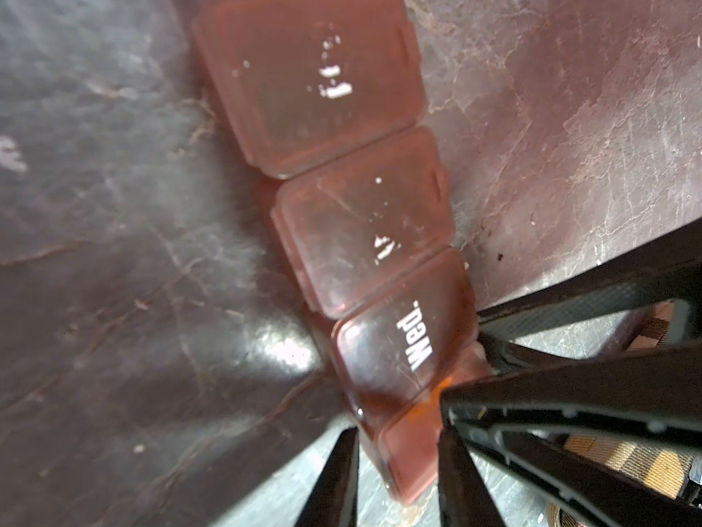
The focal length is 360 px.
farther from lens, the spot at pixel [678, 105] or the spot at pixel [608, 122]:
The spot at pixel [678, 105].
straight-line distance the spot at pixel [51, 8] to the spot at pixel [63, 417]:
6.9 centimetres.
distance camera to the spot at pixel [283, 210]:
6.7 centimetres.
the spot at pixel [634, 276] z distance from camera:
8.4 centimetres.
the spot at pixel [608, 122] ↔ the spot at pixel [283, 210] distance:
15.9 centimetres.
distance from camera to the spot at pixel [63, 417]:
8.0 centimetres.
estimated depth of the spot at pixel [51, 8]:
6.6 centimetres.
